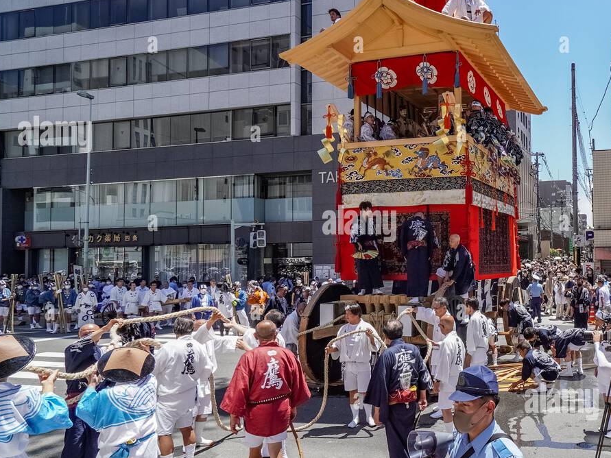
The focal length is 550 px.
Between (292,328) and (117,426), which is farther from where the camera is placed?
(292,328)

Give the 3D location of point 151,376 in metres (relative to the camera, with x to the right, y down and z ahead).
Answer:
(-1.40, 1.35, 5.13)

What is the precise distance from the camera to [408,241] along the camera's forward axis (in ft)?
35.2

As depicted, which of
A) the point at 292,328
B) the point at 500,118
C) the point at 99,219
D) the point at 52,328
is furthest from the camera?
the point at 99,219

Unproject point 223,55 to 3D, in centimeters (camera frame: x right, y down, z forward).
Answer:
(-467, -1000, 3302)

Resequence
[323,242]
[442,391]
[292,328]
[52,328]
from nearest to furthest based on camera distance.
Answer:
[442,391]
[292,328]
[52,328]
[323,242]

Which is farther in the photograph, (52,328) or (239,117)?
(239,117)

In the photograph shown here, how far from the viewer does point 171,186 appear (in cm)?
3421

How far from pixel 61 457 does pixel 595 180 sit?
1130 inches

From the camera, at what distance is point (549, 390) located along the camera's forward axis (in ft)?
33.9

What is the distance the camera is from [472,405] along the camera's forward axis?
120 inches

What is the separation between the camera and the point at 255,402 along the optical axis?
5.60m

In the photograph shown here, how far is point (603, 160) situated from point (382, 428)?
2504 centimetres

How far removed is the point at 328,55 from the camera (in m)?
12.7

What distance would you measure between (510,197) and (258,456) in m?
11.2

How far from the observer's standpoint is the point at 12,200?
125ft

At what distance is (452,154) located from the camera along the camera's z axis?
1086 cm

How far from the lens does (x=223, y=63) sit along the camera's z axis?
33.0m

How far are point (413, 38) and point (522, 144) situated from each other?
60.0m

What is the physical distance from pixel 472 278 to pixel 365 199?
276cm

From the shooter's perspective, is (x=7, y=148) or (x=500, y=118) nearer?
(x=500, y=118)

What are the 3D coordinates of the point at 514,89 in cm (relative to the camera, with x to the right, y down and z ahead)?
(558, -373, 1445)

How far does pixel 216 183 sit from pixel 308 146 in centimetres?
617
